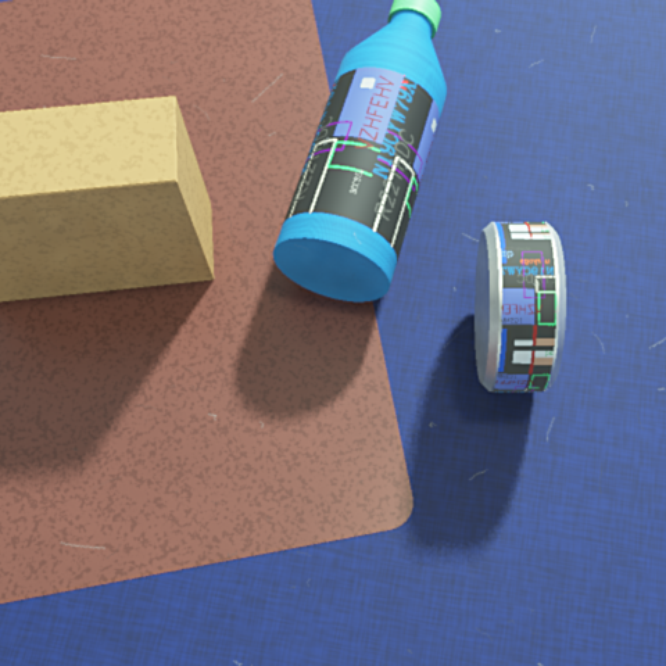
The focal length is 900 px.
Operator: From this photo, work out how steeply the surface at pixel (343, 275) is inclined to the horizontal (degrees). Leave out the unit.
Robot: 90
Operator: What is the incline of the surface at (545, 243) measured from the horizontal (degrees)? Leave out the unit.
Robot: 20
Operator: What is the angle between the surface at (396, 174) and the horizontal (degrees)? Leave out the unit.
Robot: 43
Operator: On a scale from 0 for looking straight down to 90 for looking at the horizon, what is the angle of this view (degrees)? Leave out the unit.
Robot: 25
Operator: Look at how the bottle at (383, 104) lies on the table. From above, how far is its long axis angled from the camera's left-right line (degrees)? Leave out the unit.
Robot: 74
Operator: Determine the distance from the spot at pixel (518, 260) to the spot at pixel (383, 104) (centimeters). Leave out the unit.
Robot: 12.5
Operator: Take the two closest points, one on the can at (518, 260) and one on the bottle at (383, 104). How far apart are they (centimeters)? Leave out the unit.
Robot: 4.0
